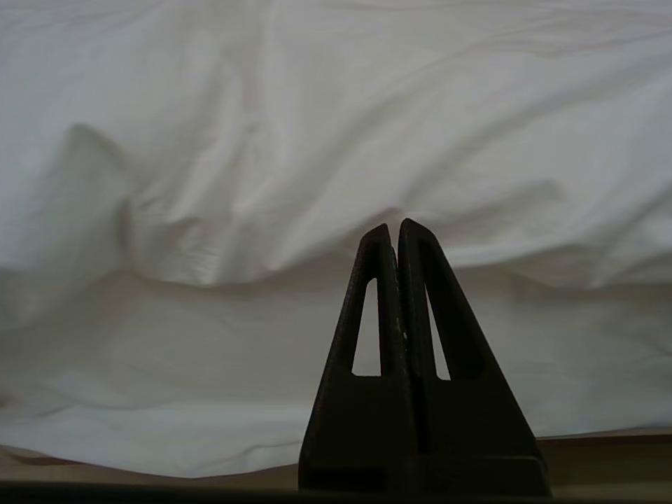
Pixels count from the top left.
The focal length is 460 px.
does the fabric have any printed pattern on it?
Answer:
no, it looks plain, with just creases and folds.
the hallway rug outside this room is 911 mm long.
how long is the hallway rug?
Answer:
the hallway rug is 911 mm long.
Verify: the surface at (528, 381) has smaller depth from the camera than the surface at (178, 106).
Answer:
Nope
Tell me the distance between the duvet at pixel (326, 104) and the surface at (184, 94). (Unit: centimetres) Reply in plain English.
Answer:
Roughly 9.1 centimeters in a straight line.
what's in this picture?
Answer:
a dark gripper with its two fingers close together is over a big piece of rumpled white fabric, with a bit of brown surface showing along the bottom.
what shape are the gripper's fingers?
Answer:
they're long and tapered, narrowing toward rounded tips, with a slot cut through each one.
